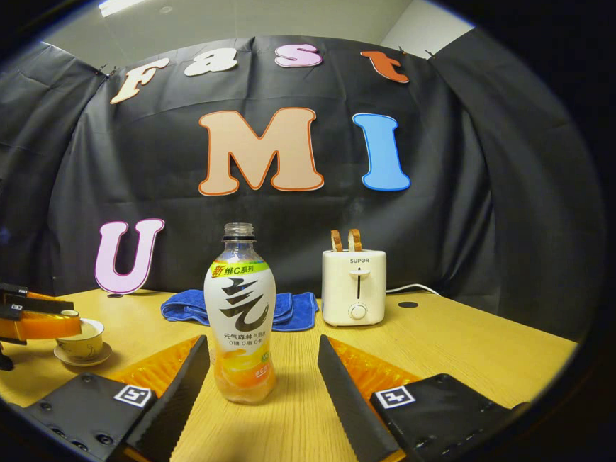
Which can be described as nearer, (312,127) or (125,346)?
(125,346)

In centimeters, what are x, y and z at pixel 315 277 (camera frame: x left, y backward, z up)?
(-2.6, -73.4, -17.1)

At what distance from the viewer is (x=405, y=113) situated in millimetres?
756

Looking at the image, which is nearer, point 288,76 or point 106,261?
point 106,261

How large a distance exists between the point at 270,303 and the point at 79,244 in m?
0.967

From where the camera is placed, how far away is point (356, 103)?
2.419ft

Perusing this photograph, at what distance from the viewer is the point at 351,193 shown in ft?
2.413

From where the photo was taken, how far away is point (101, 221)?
2.183ft

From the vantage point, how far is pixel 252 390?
16.9 centimetres

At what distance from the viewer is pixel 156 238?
699mm

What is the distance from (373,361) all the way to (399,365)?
225 mm

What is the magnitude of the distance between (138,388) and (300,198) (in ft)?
2.257

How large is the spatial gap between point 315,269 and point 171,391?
2.224 ft

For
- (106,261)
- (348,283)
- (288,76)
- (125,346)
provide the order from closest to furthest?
1. (125,346)
2. (348,283)
3. (106,261)
4. (288,76)

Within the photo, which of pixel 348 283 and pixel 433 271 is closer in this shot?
pixel 348 283

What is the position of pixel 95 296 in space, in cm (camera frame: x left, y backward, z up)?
(69.1, -47.9, -24.4)

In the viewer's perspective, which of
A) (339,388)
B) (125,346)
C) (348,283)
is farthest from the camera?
(348,283)

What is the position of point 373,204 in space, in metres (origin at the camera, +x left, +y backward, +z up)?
(-0.224, -0.746, 0.102)

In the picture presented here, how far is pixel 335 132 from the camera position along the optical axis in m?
0.723

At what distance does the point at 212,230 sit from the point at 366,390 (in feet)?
2.354

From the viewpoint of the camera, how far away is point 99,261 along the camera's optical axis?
0.600m

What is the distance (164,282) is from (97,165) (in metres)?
0.694

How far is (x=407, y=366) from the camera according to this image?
256 mm
